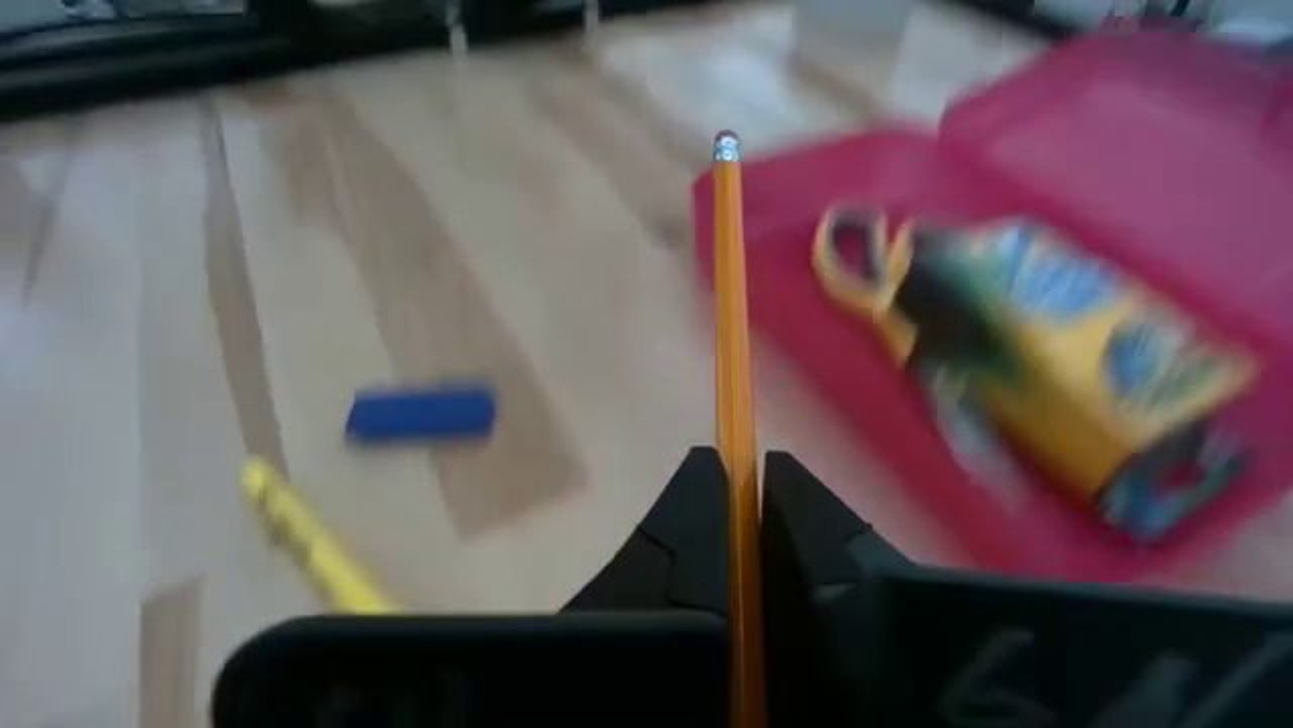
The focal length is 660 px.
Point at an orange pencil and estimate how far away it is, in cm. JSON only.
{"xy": [748, 638], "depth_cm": 8.1}
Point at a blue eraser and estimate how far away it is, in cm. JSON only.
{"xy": [447, 411], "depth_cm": 23.9}
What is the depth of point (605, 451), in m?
0.234
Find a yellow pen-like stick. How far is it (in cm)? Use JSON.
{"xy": [344, 583], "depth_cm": 19.2}
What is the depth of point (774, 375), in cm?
26.3
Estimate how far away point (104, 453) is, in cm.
22.8
